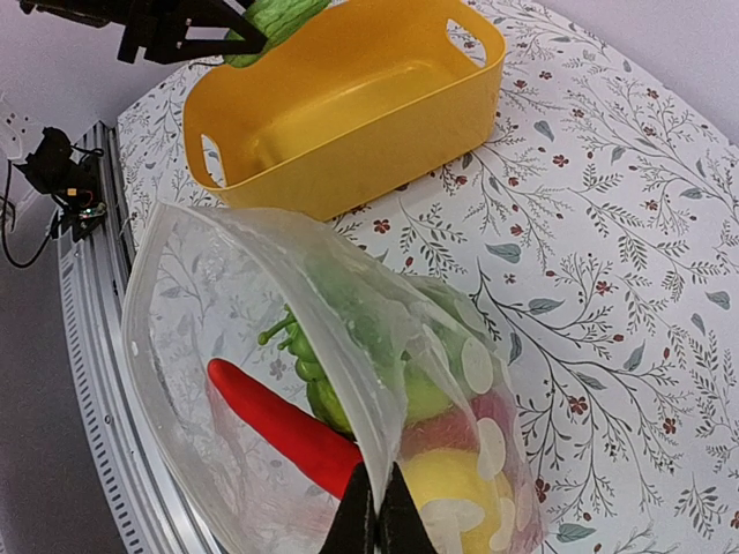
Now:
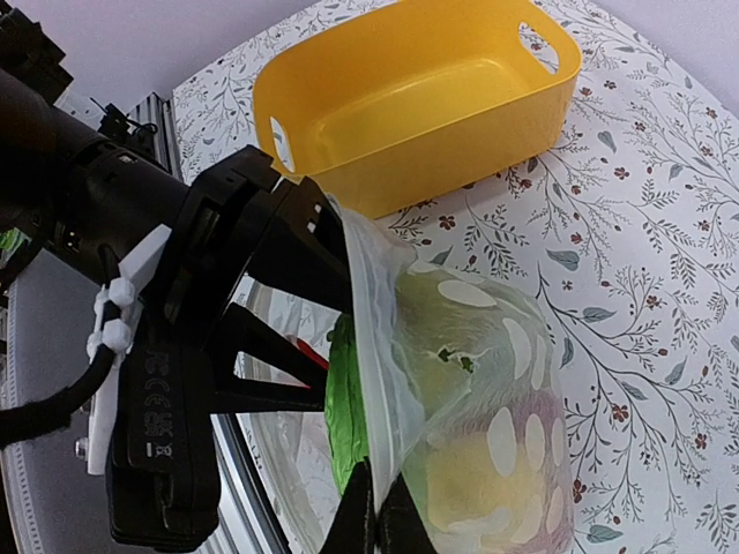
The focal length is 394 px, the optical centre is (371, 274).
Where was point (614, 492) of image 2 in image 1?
[581, 487]
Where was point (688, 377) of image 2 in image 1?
[649, 362]
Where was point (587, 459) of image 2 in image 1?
[547, 457]
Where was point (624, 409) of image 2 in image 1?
[582, 400]
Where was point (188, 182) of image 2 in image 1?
[132, 208]
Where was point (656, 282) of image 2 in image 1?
[605, 266]
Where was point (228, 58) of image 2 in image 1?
[169, 81]
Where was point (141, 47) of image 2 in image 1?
[85, 76]
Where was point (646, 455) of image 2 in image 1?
[611, 446]
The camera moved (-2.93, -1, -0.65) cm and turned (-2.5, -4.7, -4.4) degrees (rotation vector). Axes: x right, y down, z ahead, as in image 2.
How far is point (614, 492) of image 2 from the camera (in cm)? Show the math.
In image 1: (581, 487)
Lens distortion: too large to triangulate
Depth: about 25.0 cm
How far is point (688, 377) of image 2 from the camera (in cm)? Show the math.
In image 1: (649, 362)
Lens distortion: too large to triangulate
Depth: about 26.3 cm
